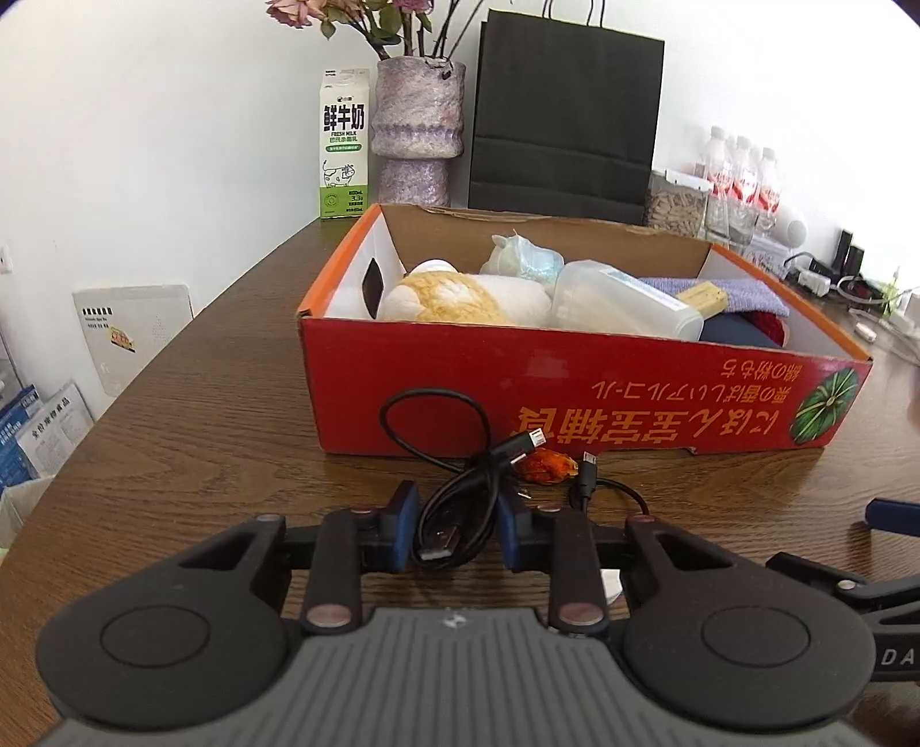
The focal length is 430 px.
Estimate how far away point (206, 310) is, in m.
0.329
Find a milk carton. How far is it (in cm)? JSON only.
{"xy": [344, 144], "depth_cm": 54.6}
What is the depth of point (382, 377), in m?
0.170
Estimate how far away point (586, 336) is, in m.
0.160
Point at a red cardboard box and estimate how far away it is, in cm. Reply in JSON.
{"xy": [575, 403], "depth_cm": 18.1}
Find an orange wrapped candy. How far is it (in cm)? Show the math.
Location: (544, 467)
Endpoints: (542, 485), (551, 449)
Span in pixels = √((551 - 542)² + (485 - 449)²) = 37 px
True span ≈ 1.7 cm
Distance = focal length × true span / span in pixels = 430 × 1.7 / 37 = 19.8 cm
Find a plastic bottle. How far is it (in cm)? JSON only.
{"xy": [627, 305], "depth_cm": 21.9}
